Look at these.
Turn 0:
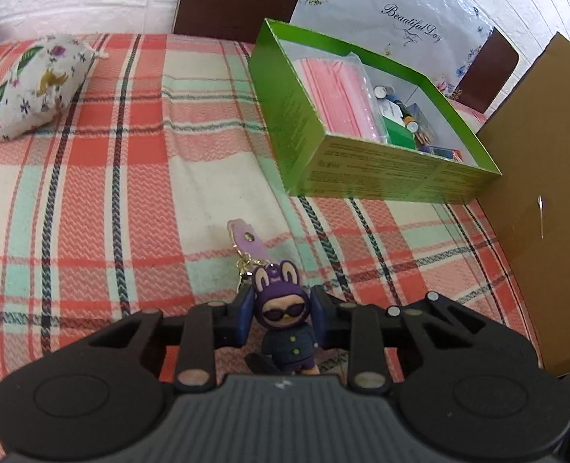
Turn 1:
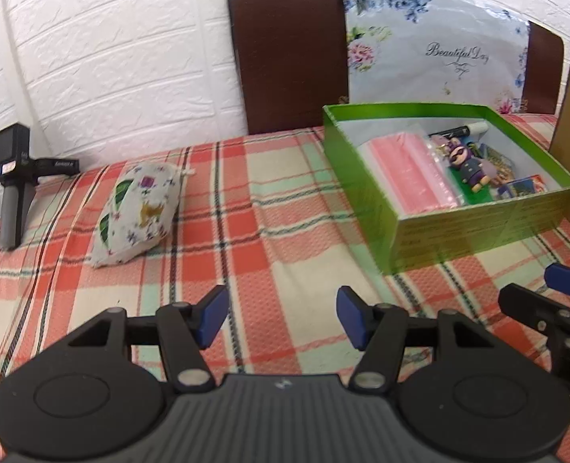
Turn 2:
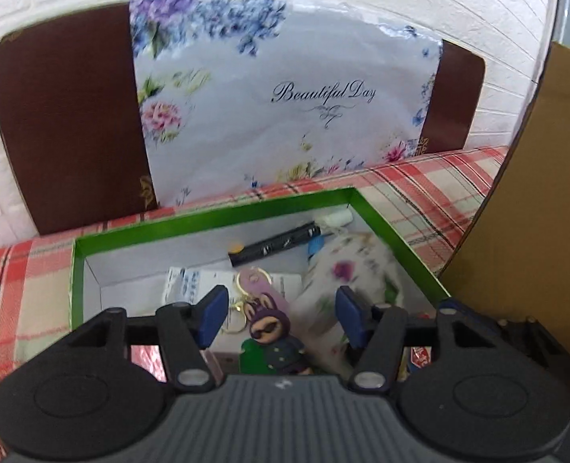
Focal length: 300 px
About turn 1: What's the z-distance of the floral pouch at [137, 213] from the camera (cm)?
24.8 cm
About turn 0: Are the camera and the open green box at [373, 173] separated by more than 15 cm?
yes
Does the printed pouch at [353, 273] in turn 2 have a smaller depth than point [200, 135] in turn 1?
yes
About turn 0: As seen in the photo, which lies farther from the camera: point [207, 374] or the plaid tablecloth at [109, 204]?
the plaid tablecloth at [109, 204]
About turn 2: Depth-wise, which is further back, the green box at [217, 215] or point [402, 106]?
point [402, 106]
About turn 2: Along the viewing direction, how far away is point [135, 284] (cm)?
25.6 cm
